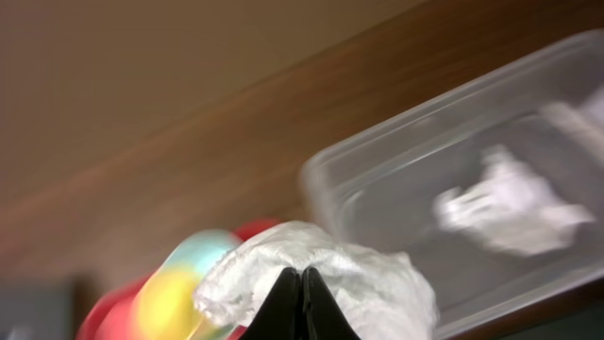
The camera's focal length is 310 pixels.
<question>Which one is less deep in the scene, the spot at pixel [199, 255] or the spot at pixel [220, 102]?</question>
<answer>the spot at pixel [199, 255]</answer>
<question>I'd like the distance from the camera to the spot at pixel [33, 110].</question>
<answer>41.0 cm</answer>
<question>What is the depth value of the spot at pixel [520, 158]?</question>
<answer>35.3 cm</answer>
<question>In this picture, how far from the camera is the spot at pixel [173, 214]?</question>
<answer>44.4 cm</answer>
<question>What's the depth to the spot at pixel [230, 166]?</question>
<answer>45.4 cm</answer>
